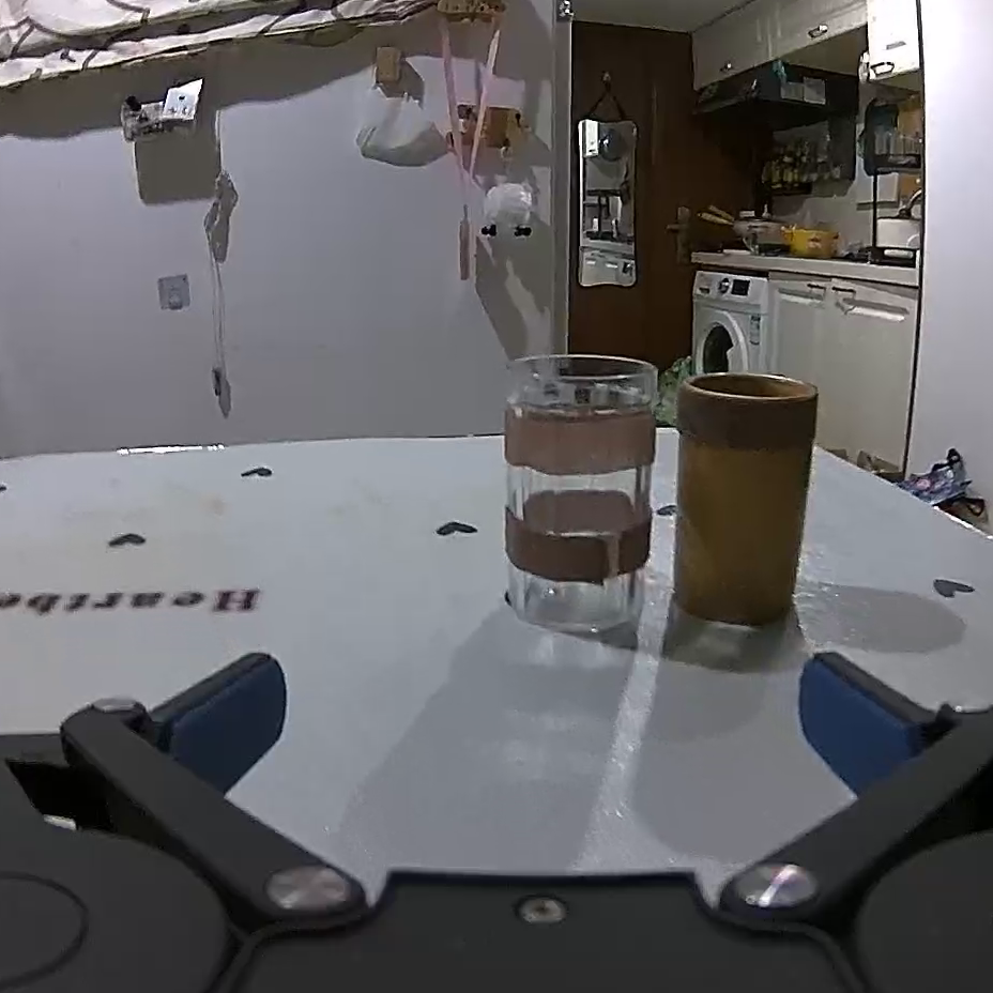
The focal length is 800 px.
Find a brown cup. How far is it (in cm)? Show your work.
Location: (739, 499)
Edges: (677, 508), (805, 512)
Size in pixels = sqrt((805 - 677)**2 + (512 - 508)**2) = 128 px
Actual size ~ 6.6 cm
Depth = focal length * actual size / size in pixels = 800 * 6.6 / 128 = 41.2 cm
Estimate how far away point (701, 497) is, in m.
0.40
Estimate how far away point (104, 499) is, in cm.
57.5
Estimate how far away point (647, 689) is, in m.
0.34
